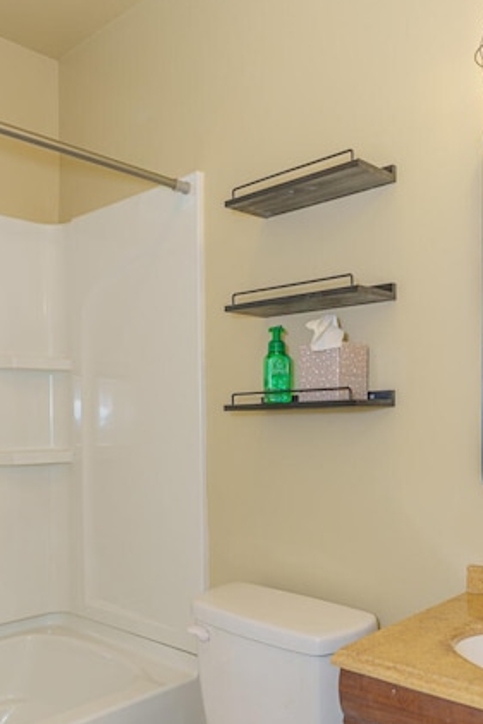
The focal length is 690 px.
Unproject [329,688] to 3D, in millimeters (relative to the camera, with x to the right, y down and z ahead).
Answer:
(191, 709, 1393)

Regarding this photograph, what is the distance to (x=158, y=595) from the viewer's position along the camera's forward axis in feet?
7.38

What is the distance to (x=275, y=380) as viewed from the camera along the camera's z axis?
1806 millimetres

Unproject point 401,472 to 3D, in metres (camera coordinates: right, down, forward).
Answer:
(0.38, 0.27, 1.57)

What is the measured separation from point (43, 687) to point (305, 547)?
126 cm

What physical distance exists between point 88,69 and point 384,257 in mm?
1672

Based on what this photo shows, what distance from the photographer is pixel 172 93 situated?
2.37 meters

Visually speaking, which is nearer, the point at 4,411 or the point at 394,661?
the point at 394,661

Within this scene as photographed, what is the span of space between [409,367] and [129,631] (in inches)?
57.4

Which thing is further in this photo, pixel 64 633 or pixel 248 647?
pixel 64 633

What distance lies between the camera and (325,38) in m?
1.87

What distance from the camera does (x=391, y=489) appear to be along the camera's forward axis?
1.59 metres

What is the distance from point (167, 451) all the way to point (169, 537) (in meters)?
0.28

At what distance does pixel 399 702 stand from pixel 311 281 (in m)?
1.10

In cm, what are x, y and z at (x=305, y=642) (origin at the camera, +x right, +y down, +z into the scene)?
(14, 60, 140)

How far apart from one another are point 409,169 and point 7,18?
176cm

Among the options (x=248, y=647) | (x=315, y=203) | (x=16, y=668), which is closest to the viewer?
(x=248, y=647)

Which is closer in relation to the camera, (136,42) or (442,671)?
(442,671)

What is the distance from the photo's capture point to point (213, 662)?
159 centimetres

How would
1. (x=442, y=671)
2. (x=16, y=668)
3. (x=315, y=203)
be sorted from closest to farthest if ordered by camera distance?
(x=442, y=671)
(x=315, y=203)
(x=16, y=668)

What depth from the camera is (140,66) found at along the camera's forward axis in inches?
99.3

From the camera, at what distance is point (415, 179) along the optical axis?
161cm

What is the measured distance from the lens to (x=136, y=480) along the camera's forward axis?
239cm
